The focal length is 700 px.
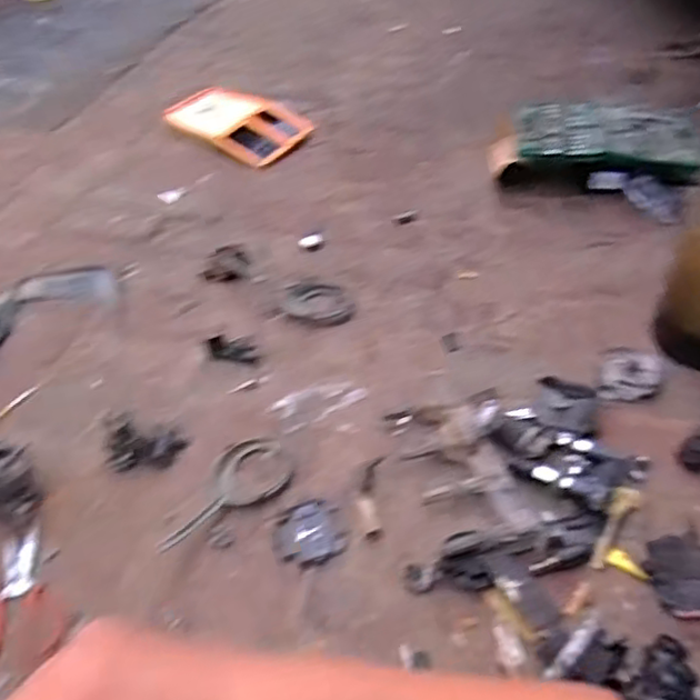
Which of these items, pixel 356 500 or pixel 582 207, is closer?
pixel 356 500

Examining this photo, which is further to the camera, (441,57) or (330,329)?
(441,57)

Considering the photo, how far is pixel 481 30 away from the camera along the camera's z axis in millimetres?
1935

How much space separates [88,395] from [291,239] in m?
0.494

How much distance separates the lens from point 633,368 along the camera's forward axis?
114.5cm

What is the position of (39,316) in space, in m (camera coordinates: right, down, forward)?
(-0.565, -0.062, 1.272)

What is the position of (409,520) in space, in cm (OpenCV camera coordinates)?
(8.2, 23.6, 96.9)

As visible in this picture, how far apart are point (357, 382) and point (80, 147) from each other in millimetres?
954

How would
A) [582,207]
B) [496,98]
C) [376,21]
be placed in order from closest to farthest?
[582,207] < [496,98] < [376,21]

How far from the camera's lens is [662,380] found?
1.134 m

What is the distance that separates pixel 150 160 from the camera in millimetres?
1581

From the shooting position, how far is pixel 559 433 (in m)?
1.036

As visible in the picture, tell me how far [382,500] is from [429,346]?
1.096ft

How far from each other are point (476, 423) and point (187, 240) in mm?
715

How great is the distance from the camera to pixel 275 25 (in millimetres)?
2039

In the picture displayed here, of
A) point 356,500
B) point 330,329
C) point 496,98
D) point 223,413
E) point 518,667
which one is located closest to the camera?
point 518,667

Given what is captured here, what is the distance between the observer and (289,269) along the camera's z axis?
132.0cm

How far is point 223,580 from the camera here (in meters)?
0.925

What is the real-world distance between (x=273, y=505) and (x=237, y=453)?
3.82 inches

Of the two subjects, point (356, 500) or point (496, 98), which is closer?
point (356, 500)

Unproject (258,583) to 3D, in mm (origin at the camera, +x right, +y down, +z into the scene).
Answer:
(-121, 308, 920)

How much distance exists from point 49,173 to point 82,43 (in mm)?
645

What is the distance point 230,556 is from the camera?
0.951 meters
